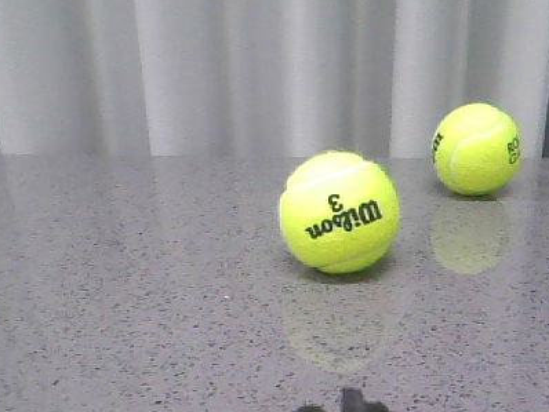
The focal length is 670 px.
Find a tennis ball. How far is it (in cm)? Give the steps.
Pixel: (338, 206)
Edges: (339, 152), (339, 273)
Size in the image = 273 − 152 = 121 px
True size ≈ 6.7 cm
Depth = focal length × true size / size in the image = 670 × 6.7 / 121 = 37.1 cm
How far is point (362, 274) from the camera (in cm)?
39.0
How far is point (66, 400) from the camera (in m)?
0.277
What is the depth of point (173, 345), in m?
0.318
